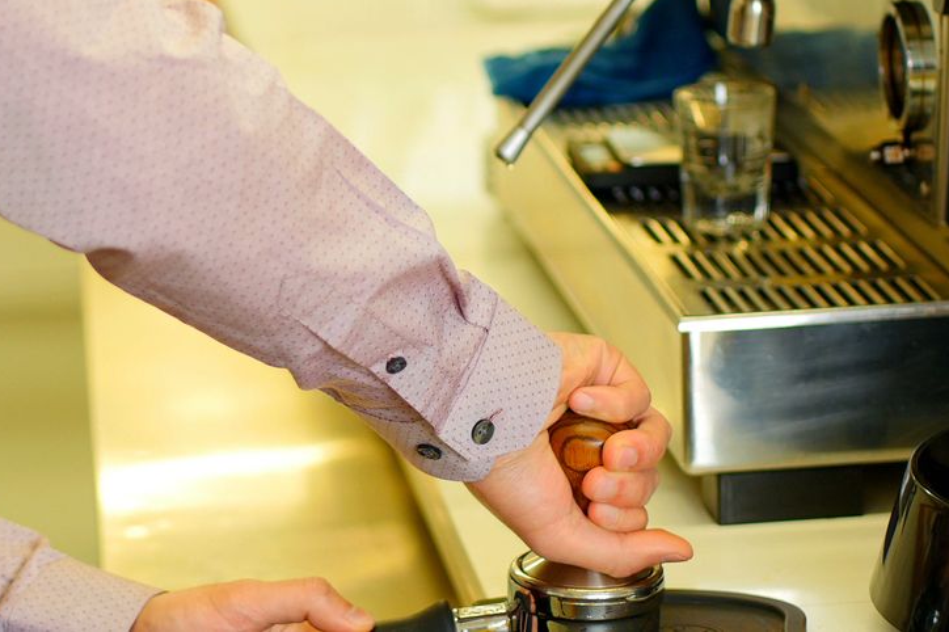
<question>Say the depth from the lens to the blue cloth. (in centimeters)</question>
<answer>approximately 177 cm</answer>
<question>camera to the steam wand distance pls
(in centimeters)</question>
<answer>approximately 135 cm</answer>
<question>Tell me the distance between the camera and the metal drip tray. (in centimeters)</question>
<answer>approximately 133 cm</answer>
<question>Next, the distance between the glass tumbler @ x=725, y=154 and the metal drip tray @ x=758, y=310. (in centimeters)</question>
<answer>approximately 19 cm</answer>
